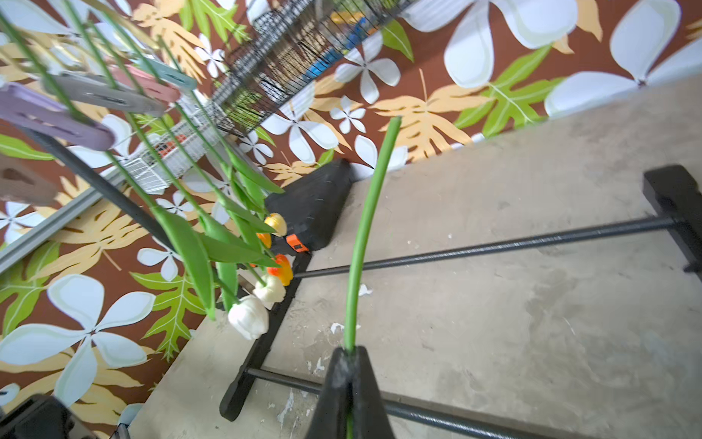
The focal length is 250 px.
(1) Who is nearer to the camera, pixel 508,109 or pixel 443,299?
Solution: pixel 443,299
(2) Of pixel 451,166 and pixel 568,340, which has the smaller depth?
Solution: pixel 568,340
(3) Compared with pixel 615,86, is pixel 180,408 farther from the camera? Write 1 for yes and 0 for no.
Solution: 1
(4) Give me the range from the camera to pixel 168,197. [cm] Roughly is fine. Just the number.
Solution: 75
